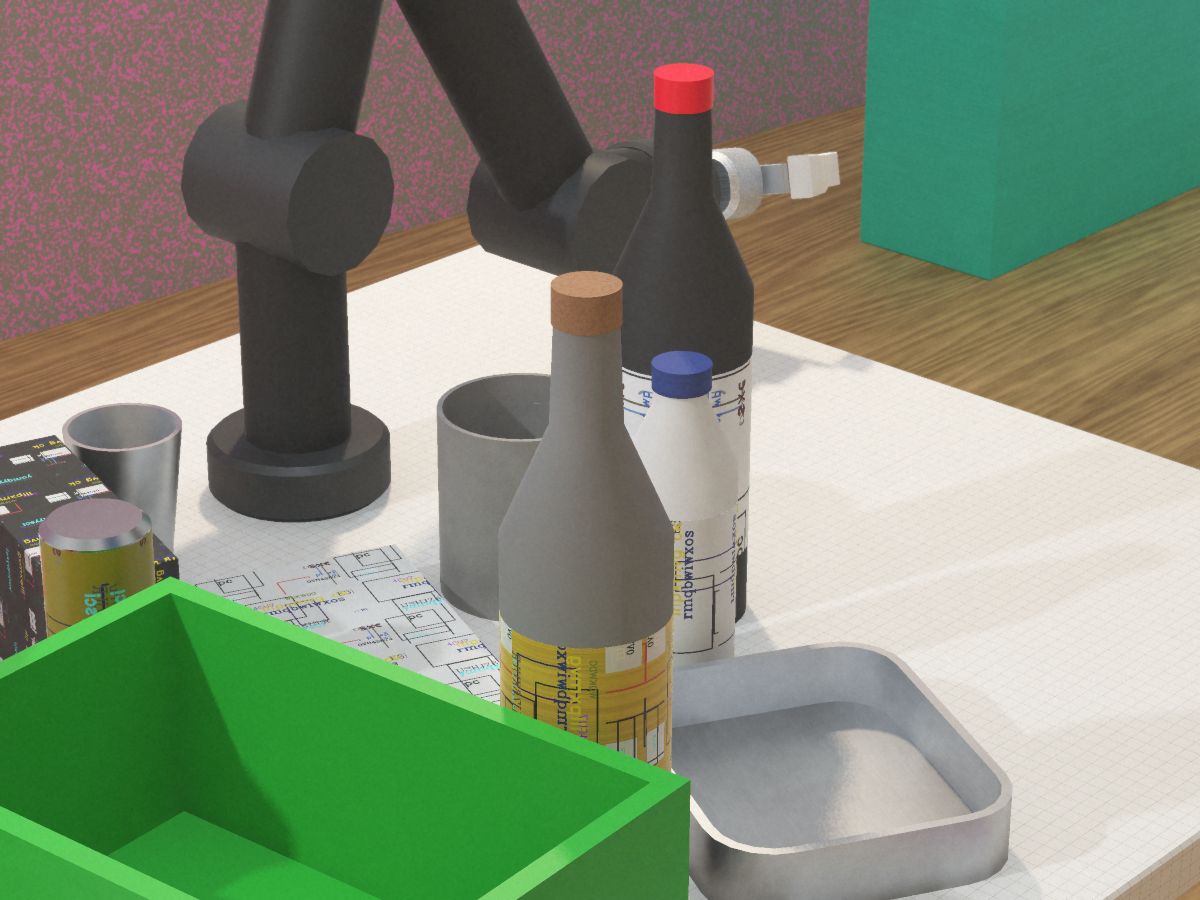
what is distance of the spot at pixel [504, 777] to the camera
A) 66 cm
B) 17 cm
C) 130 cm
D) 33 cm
C
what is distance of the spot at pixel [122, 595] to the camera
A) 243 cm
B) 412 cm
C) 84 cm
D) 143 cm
D
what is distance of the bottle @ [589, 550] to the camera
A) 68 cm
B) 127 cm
B
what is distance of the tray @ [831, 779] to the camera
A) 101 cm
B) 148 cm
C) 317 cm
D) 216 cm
B
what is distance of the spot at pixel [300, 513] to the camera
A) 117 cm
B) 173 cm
B
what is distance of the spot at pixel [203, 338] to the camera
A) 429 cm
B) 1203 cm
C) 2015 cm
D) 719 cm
A
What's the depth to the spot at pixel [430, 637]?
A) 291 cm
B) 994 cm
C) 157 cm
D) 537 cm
C
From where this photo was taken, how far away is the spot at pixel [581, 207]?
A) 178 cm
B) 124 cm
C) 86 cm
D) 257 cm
A
